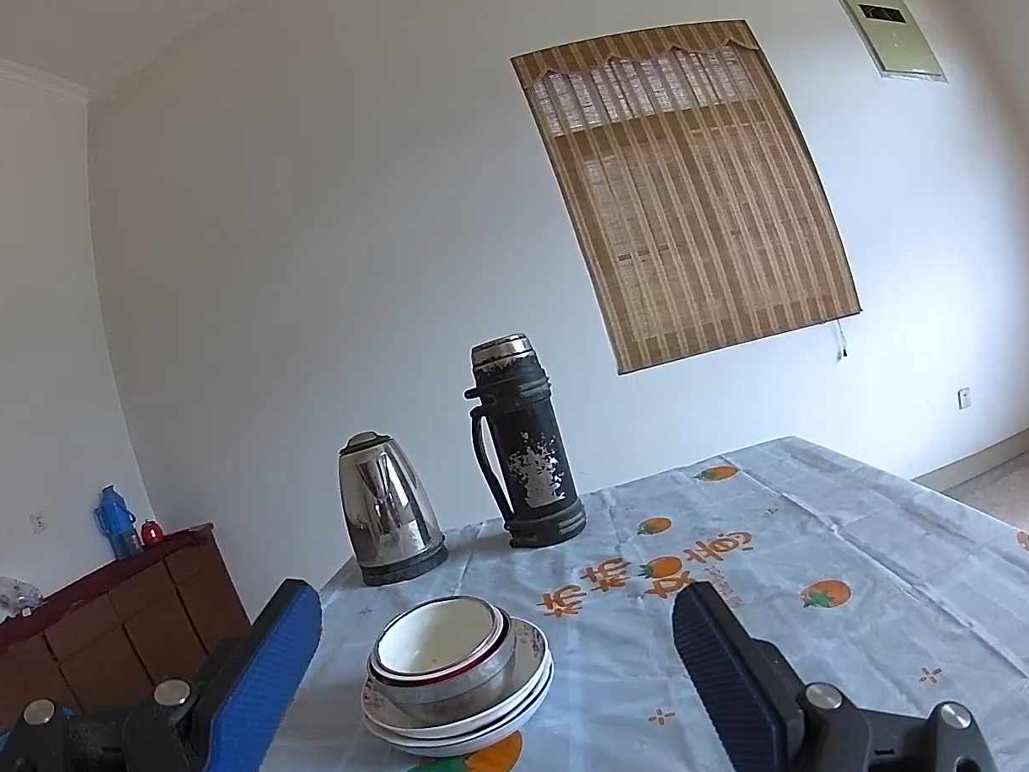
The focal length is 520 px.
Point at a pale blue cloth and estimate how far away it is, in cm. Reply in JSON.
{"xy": [867, 624], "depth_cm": 35.0}
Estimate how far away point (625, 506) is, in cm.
88.1
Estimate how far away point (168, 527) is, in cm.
252.4
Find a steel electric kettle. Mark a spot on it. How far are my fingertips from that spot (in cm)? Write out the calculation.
Where the fingertips would meet: at (498, 588), depth ≈ 12.9 cm
Steel electric kettle: at (393, 510), depth ≈ 85.6 cm
Ahead = object depth - fingertip depth = 85.6 - 12.9 = 72.7 cm
Right of the fingertips ≈ -17.0 cm
Down from the fingertips ≈ 7.2 cm
Straight-line distance = √(ahead² + right² + down²) = √(72.7² + (-17.0)² + 7.2²) = 75.0 cm
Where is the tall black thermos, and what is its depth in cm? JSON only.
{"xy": [527, 443], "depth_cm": 79.8}
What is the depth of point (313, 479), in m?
2.31
